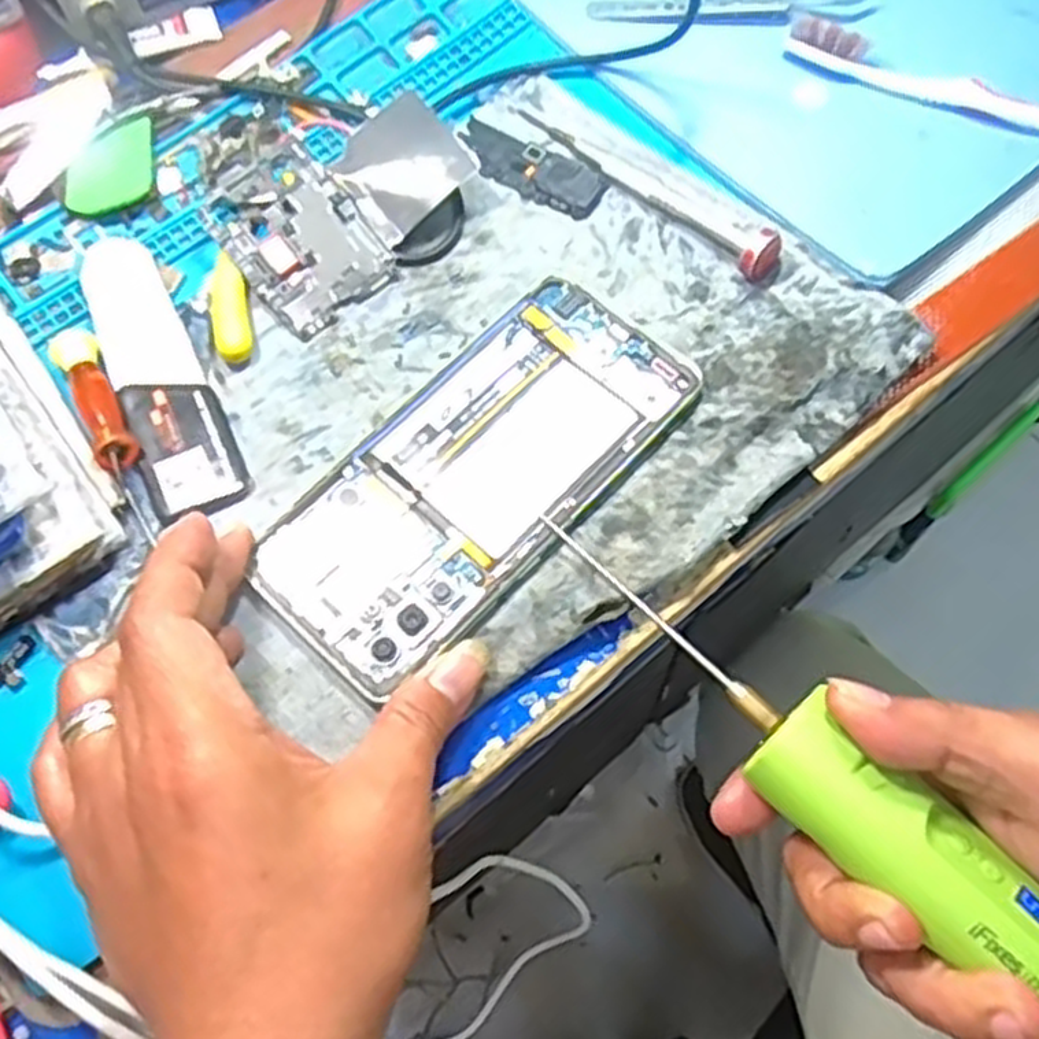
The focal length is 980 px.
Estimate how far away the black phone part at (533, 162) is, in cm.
37.9
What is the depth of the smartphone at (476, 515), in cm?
33.0
